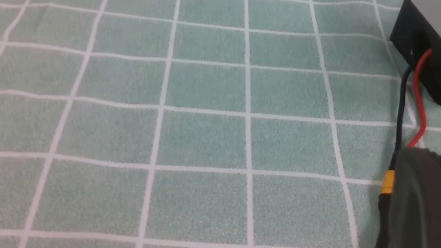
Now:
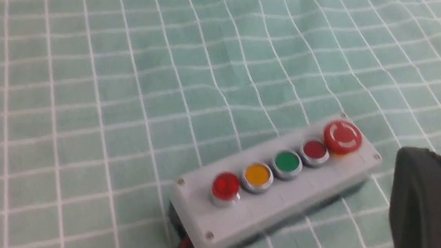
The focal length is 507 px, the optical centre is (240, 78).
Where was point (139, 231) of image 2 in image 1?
[350, 43]
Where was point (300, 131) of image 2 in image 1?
out of view
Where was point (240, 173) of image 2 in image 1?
out of view
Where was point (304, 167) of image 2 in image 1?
out of view
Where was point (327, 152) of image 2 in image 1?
out of view
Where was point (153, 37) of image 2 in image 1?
out of view
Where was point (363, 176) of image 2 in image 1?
out of view
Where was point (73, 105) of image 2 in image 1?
out of view
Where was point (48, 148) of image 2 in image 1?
out of view
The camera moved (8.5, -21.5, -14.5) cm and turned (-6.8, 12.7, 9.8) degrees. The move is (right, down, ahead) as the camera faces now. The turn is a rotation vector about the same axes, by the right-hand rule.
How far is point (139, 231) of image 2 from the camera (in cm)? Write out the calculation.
Same point in image 1: (350, 43)
Lens distortion: small
With the camera's turn undone = (350, 43) rotated by (6.8, -12.7, -9.8) degrees = (225, -25)
Shift in y = -25 - 231 = -256 px
Pixels from centre = -25 - 78 = -103 px
Depth = (focal length * move down - pixels from centre * move ahead) / shift = (507 * (-21.5) - (-103) * (-14.5)) / (-256) = (-10900.5 - 1493.5) / (-256) = -12394 / (-256) = 48.4 cm
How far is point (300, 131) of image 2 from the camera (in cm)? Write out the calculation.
Same point in image 1: out of view, so can't triangulate
Depth ≈ 50.9 cm
